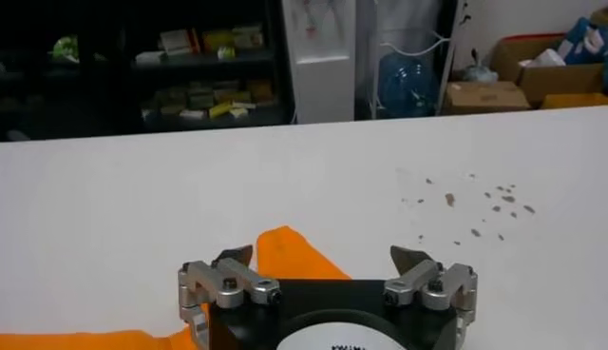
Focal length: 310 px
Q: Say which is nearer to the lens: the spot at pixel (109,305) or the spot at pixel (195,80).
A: The spot at pixel (109,305).
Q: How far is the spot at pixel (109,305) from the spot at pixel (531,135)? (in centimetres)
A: 47.4cm.
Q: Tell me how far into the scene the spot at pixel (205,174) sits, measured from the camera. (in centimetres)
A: 37.0cm.
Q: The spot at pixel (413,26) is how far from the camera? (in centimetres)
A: 165.3cm.
